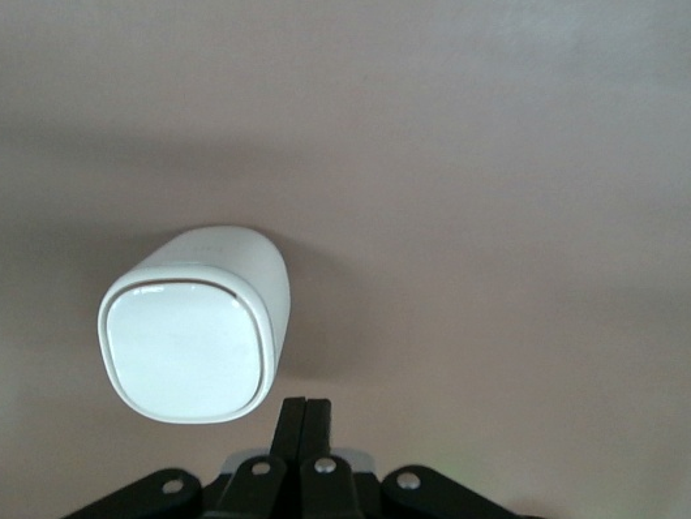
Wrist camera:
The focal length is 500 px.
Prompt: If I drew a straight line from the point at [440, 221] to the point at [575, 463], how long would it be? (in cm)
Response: 32.2

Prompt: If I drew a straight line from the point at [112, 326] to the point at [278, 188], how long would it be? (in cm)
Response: 18.2

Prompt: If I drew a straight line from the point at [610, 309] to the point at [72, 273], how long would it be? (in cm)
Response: 52.8

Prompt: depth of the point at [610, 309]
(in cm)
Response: 48.9

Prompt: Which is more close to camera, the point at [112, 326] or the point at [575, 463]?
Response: point at [112, 326]

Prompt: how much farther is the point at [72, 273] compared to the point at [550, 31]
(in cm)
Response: 9.0

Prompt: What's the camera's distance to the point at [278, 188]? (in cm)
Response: 45.5

